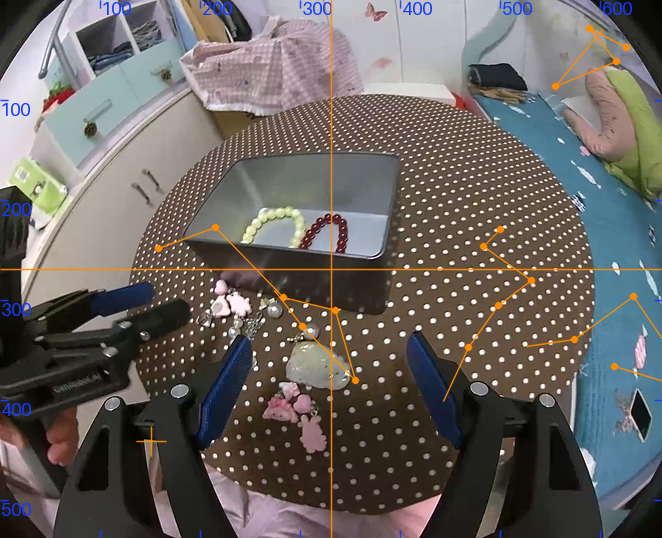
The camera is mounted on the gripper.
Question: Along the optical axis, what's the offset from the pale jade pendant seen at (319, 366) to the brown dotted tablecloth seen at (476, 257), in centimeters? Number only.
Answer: 2.7

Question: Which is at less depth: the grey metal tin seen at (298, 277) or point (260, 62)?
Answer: grey metal tin seen at (298, 277)

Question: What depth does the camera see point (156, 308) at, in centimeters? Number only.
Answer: 12.8

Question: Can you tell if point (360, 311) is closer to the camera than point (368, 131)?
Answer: yep

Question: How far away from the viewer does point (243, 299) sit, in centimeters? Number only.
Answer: 20.4

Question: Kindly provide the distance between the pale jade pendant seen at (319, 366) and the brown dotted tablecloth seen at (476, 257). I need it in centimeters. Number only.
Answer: 14.9

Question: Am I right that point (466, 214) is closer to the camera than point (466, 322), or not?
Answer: nope

